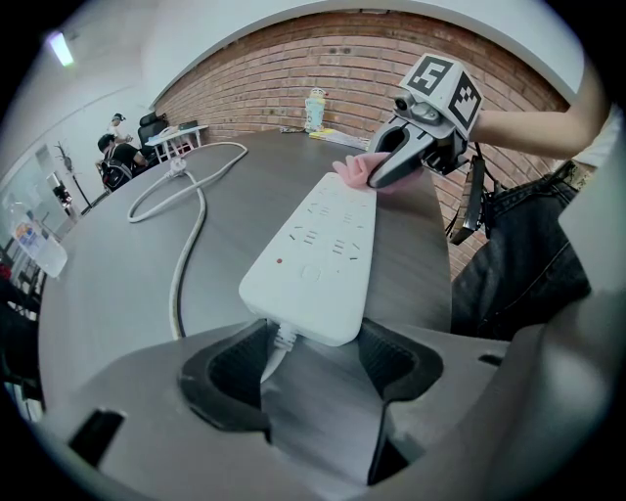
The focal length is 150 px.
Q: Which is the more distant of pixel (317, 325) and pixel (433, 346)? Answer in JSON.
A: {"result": "pixel (317, 325)"}
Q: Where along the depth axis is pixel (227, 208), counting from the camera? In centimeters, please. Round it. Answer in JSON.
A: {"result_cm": 19}
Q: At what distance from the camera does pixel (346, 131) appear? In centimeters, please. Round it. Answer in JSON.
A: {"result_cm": 62}
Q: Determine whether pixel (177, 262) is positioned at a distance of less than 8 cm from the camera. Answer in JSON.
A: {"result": false}
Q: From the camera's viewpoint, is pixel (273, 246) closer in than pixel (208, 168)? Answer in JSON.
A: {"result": true}
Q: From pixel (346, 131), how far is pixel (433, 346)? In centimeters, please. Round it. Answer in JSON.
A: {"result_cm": 87}
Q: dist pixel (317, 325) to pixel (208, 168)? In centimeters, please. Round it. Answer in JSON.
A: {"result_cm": 40}
